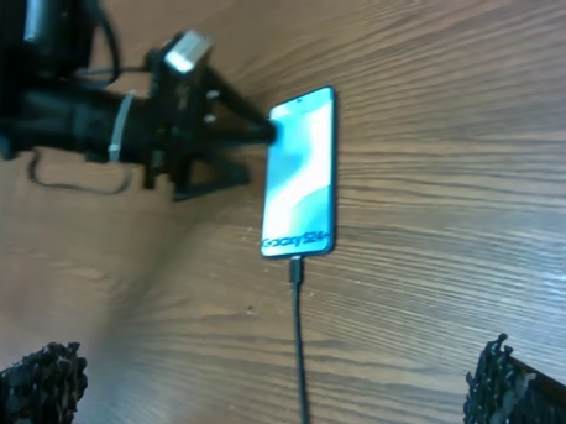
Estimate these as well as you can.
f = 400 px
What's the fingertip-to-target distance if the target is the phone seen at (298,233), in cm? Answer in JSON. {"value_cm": 25.8}
